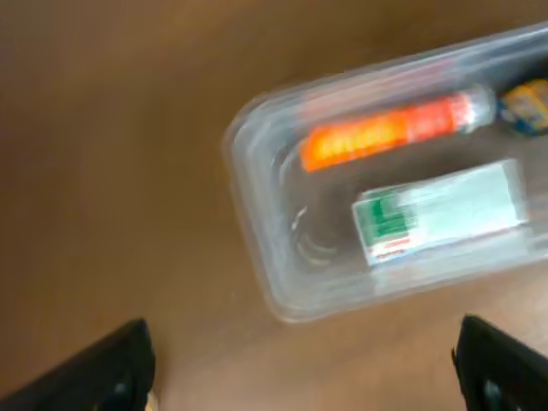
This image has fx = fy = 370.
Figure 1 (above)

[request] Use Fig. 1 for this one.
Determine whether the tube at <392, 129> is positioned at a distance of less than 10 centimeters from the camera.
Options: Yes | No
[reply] No
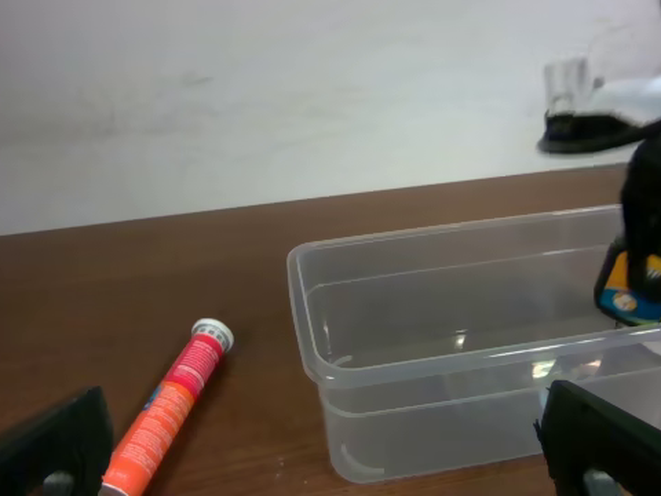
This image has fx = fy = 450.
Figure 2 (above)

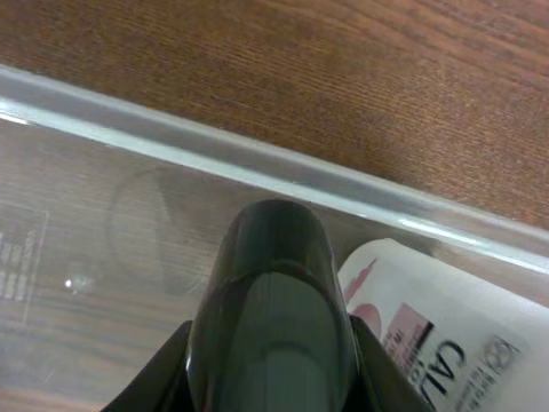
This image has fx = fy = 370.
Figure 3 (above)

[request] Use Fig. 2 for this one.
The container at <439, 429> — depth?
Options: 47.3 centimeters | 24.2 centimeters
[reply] 24.2 centimeters
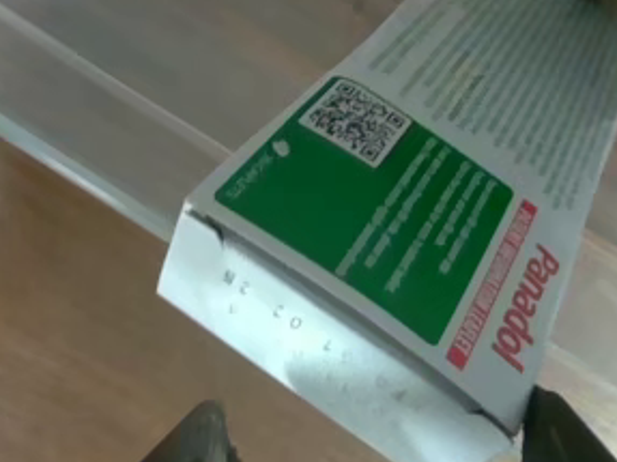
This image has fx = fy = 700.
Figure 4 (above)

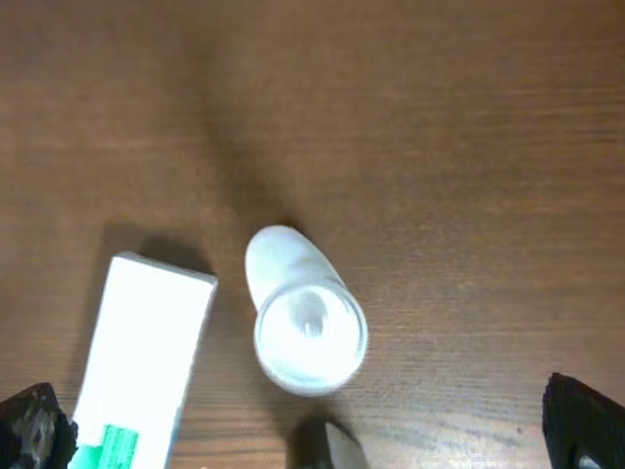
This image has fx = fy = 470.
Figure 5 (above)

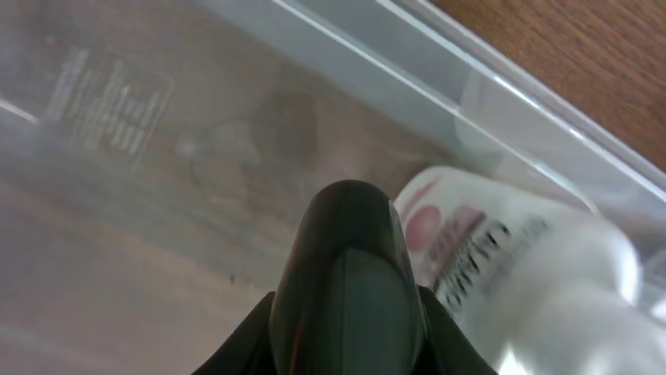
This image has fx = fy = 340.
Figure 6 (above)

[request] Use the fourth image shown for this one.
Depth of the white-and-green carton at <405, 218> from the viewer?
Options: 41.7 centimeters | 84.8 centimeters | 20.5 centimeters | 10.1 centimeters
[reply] 10.1 centimeters
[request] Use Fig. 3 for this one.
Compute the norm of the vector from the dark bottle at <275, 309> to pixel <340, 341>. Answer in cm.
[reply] 1.4 centimeters.
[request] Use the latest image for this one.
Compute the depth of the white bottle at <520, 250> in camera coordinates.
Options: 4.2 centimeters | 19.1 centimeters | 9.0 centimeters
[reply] 9.0 centimeters
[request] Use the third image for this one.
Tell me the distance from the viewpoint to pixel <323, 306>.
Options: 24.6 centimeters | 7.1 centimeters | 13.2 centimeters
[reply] 7.1 centimeters
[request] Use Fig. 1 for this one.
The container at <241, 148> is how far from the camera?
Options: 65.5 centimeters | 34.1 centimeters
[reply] 34.1 centimeters
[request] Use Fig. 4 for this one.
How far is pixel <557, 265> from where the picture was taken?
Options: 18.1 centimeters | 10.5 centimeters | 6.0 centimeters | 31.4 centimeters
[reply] 10.5 centimeters
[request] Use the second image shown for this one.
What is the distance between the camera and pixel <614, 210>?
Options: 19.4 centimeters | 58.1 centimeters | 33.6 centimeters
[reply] 33.6 centimeters
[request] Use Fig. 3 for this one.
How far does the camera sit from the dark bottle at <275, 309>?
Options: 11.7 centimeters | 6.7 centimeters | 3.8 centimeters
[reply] 6.7 centimeters
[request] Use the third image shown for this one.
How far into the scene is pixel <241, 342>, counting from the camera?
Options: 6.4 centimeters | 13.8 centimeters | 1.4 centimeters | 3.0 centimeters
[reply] 6.4 centimeters
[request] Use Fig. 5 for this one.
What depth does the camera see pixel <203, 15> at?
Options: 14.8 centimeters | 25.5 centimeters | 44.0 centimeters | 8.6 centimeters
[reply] 25.5 centimeters
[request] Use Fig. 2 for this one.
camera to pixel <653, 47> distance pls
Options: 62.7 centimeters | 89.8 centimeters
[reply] 62.7 centimeters
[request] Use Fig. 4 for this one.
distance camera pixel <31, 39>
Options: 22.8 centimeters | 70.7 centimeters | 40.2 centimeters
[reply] 22.8 centimeters
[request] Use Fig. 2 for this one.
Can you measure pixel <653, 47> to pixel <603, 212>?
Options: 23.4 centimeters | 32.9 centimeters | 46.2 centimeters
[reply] 46.2 centimeters
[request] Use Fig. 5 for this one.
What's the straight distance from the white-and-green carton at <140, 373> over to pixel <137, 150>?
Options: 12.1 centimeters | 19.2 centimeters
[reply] 12.1 centimeters
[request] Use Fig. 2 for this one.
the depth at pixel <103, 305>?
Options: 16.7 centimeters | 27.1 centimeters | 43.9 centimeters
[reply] 43.9 centimeters
